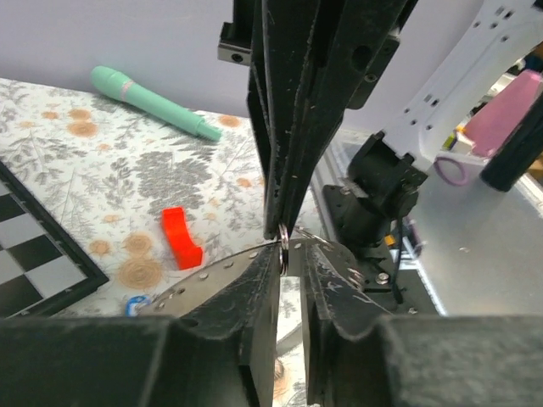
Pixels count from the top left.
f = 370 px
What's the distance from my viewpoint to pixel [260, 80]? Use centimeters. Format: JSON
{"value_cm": 16.2}

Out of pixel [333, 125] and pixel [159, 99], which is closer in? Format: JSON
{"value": "pixel [333, 125]"}

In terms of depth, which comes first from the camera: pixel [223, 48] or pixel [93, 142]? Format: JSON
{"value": "pixel [223, 48]"}

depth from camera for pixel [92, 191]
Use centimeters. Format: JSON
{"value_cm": 46.9}

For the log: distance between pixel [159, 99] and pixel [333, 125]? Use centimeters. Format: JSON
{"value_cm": 53.8}

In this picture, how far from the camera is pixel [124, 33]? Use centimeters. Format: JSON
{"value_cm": 60.4}

